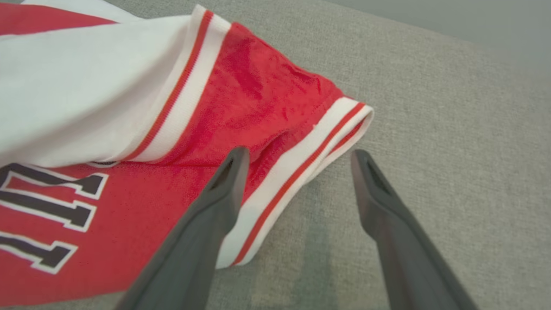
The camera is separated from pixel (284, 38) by 8 inches.
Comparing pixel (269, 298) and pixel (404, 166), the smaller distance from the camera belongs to pixel (269, 298).
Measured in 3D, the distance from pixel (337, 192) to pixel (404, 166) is 2 inches.
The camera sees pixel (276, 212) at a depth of 5 inches.
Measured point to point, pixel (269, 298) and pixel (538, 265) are 7 inches apart.
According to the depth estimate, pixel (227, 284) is 5 inches from the camera.
